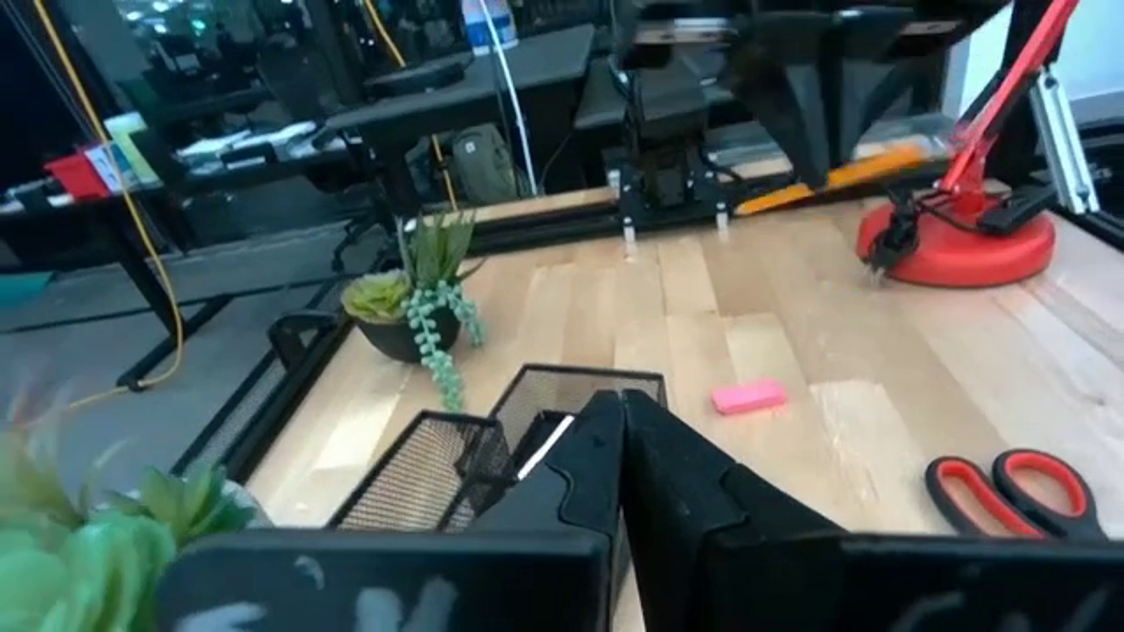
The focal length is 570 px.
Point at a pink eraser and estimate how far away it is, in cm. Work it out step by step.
Pixel: (743, 397)
Endpoints: (713, 403), (784, 390)
Size in the image = √((784 − 713)² + (403 − 390)²) = 72 px
Physical size ≈ 5.0 cm
Depth = focal length × physical size / size in the image = 570 × 5.0 / 72 = 39.6 cm
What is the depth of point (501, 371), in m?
0.495
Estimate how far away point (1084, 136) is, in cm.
59.5
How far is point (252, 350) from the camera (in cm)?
232.8
